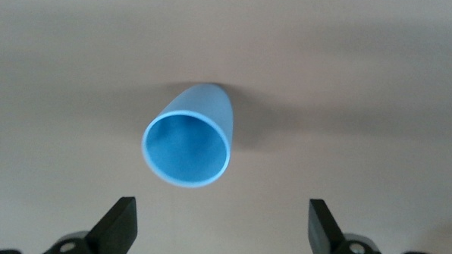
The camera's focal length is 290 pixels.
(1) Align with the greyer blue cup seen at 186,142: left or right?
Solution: Left
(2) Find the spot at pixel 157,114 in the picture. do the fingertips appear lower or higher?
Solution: Lower
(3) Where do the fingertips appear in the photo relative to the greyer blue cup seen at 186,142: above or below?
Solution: Below
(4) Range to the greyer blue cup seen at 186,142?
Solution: 32 cm
